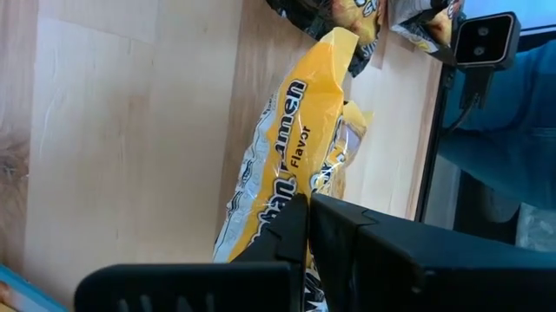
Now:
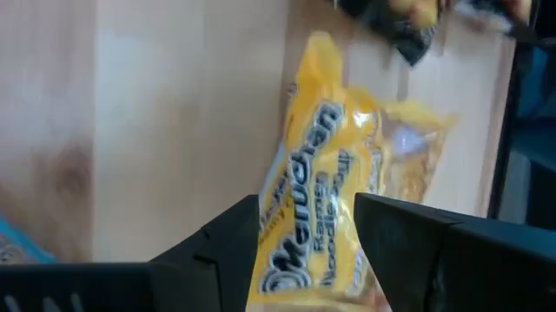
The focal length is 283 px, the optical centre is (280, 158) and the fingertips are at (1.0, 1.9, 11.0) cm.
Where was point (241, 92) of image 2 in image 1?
[191, 90]
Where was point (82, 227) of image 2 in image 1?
[16, 217]
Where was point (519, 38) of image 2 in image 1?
[443, 60]
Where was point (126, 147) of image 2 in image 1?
[68, 140]
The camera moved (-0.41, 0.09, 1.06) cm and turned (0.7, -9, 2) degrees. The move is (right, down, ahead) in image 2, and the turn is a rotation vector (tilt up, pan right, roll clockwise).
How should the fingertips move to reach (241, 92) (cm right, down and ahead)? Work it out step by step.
Match in image 1: (191, 90)
Lens distortion: small
Corrected for the turn = (191, 90) rotated by (-0.7, 9, -2) degrees = (236, 98)
Shift in y = 98 - 92 = 6 px, too small to triangulate
Depth by eye ~ 14.7 cm
Right of the camera = (x - centre x) * depth / focal length = (241 - 280) * 14.7 / 283 = -2.0 cm
Down from the camera = (y - centre y) * depth / focal length = (92 - 158) * 14.7 / 283 = -3.4 cm
From the fingertips = (right, down, depth) - fingertips = (-2.0, -3.4, 14.7) - (1.0, 1.9, 11.0) = (-3.0, -5.3, 3.7) cm
Would closing now pinch that exact spot? no
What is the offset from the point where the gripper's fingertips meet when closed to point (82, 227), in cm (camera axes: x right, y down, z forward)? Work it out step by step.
Match in image 1: (16, 217)
Lens distortion: small
Corrected for the turn = (16, 217) rotated by (-0.7, 9, -2) degrees = (90, 221)
Shift in x = 90 - 82 = 8 px, too small to triangulate
Depth by eye ~ 12.2 cm
Right of the camera ~ -8.7 cm
Down from the camera ~ 3.0 cm
From the fingertips = (right, down, depth) - fingertips = (-8.7, 3.0, 12.2) - (1.0, 1.9, 11.0) = (-9.7, 1.1, 1.2) cm
Would closing now pinch that exact spot? no
